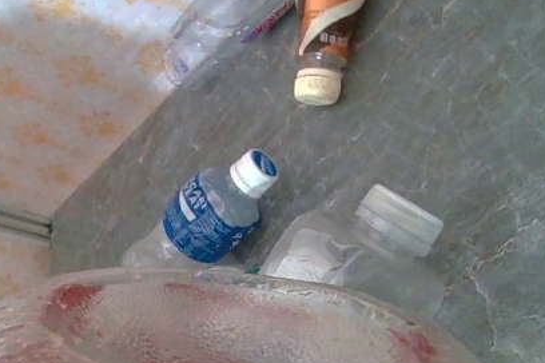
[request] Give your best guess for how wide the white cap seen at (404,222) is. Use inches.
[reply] around 0.7 inches
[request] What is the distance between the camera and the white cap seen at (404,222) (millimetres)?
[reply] around 245 millimetres
